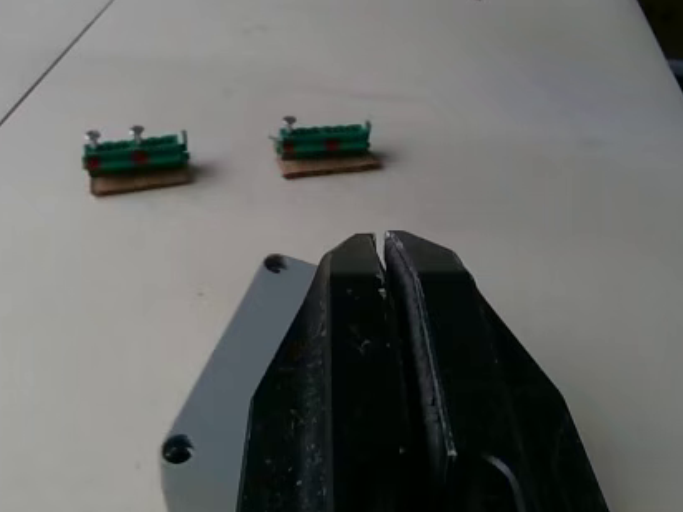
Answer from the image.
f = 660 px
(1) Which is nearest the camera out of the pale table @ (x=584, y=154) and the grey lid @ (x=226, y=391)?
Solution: The grey lid
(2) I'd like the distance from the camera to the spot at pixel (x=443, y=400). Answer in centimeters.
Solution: About 6.3 cm
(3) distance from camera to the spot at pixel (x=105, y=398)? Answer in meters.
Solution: About 0.227 m
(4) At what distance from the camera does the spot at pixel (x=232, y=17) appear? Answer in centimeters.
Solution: About 42.3 cm
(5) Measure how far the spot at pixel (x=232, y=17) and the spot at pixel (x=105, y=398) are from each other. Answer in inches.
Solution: About 11.3 in
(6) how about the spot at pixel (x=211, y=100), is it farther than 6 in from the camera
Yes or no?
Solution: Yes
